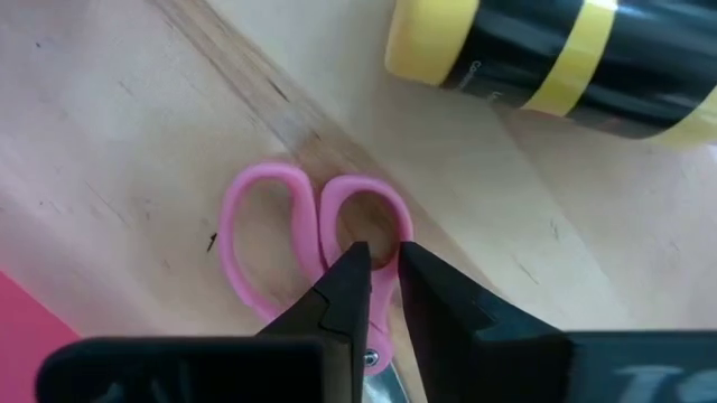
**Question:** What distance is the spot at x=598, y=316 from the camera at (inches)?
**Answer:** 4.9 in.

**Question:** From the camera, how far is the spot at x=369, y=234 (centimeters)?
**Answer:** 11.5 cm.

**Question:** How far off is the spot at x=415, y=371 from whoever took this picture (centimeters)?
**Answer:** 13.1 cm.

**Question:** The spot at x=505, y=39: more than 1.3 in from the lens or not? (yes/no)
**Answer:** Yes.

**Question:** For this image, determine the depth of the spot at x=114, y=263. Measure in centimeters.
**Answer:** 11.9 cm.

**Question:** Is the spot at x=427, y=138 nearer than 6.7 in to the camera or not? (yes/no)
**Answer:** Yes.

